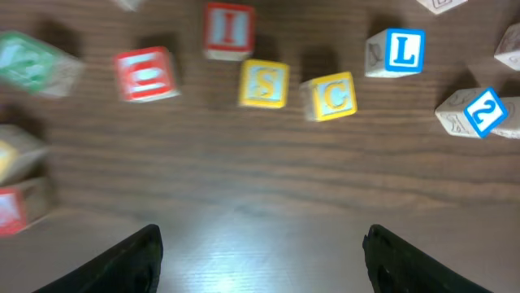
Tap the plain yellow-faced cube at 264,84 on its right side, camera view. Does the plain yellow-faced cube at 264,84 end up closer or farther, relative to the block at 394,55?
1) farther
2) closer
1

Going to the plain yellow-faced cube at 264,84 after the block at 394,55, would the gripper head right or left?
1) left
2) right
1

